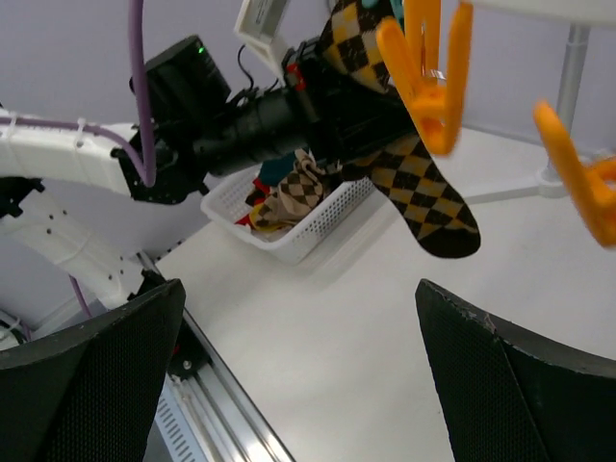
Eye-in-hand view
**Question:** You're trying to reach the sock at column 419, row 197. Move left or right?
**Answer:** right

**Question:** Would moving the gripper 10 inches in its pointing direction leave it still before the sock at column 419, row 197?
**Answer:** No

